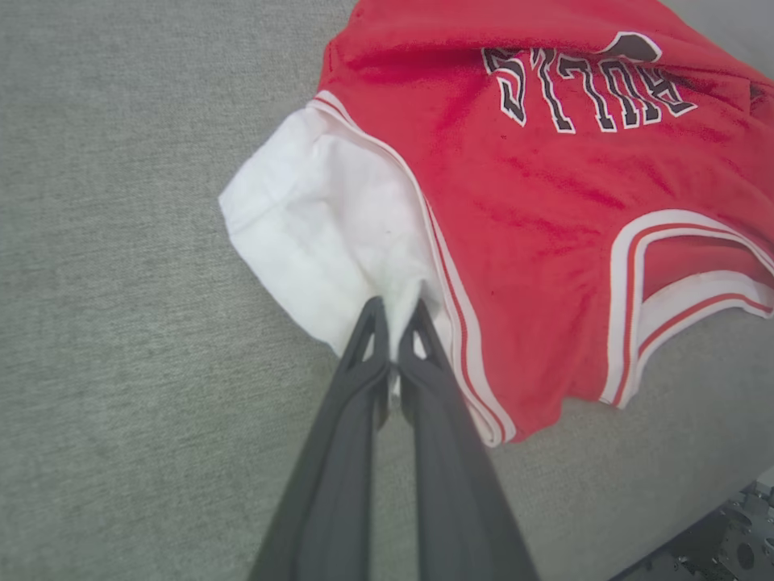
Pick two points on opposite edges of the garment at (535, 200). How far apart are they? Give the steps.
Actual span ≈ 24.1 cm
Edges: (326, 50), (702, 319)
Span in pixels = √((702 - 326)² + (319 - 50)²) = 462 px
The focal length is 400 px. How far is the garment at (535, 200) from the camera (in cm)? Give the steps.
Depth = focal length × actual span / span in pixels = 400 × 24.1 / 462 = 20.9 cm
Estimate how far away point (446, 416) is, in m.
0.067
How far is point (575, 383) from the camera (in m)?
0.172
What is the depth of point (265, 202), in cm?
13.2
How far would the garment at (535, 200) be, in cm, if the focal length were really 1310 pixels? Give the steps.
Depth = focal length × actual span / span in pixels = 1310 × 24.1 / 462 = 68.3 cm
